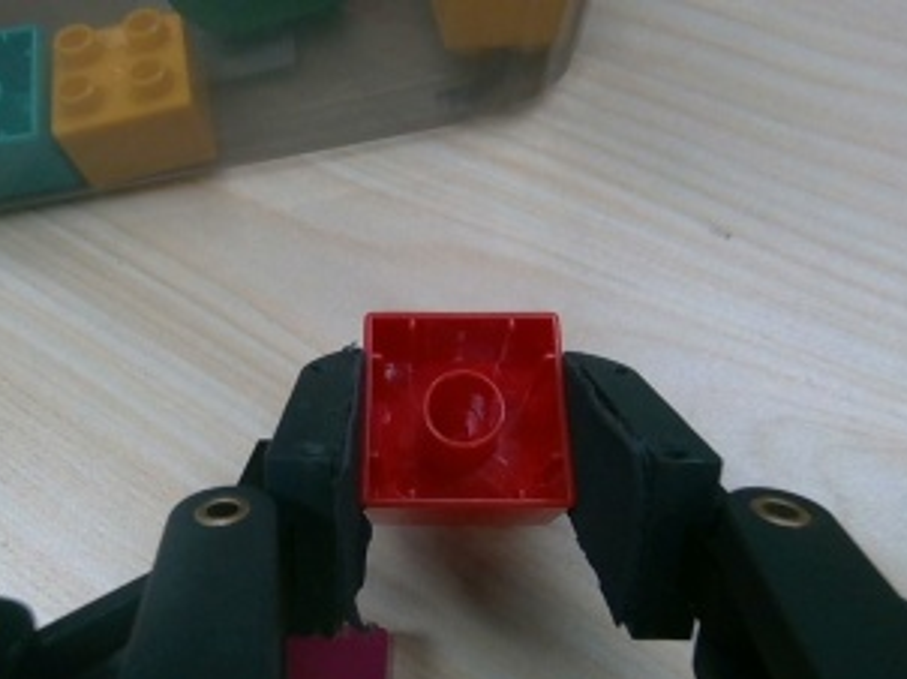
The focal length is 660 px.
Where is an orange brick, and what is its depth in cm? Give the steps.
Position in the image: (130, 127)
Edge pixels: (51, 115), (203, 79)
Size in pixels = sqrt((203 - 51)^2 + (115 - 79)^2) = 156 px
Actual size ≈ 3.4 cm
Distance = focal length * actual size / size in pixels = 660 * 3.4 / 156 = 14.4 cm
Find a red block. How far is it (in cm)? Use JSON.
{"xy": [467, 458], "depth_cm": 9.1}
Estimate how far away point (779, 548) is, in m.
0.062
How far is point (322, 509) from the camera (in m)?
0.072
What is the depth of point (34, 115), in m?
0.142
